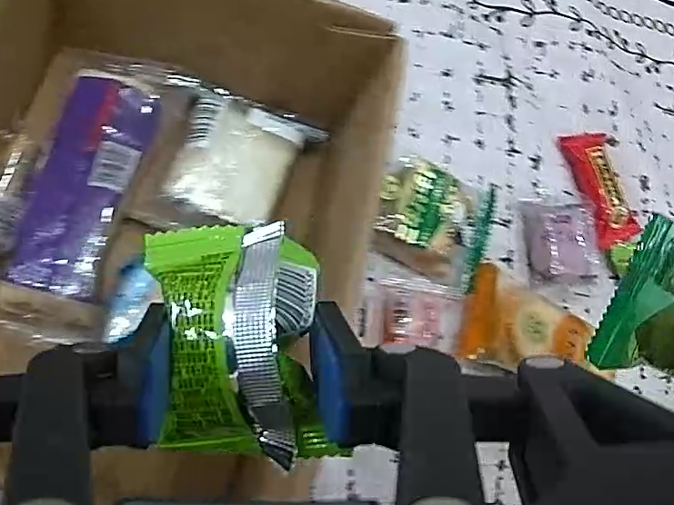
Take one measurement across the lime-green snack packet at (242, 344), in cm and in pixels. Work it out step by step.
Actual size ≈ 5.0 cm
Edge pixels: (235, 226), (249, 453)
Size in pixels = sqrt((249 - 235)^2 + (453 - 226)^2) = 227 px
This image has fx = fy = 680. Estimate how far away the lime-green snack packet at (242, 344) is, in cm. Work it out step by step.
Depth = focal length * actual size / size in pixels = 680 * 5.0 / 227 = 15.0 cm
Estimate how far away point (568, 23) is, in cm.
40.7
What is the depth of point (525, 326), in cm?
30.0
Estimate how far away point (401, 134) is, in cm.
36.2
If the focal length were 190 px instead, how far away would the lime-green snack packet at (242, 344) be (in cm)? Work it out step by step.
Depth = focal length * actual size / size in pixels = 190 * 5.0 / 227 = 4.2 cm
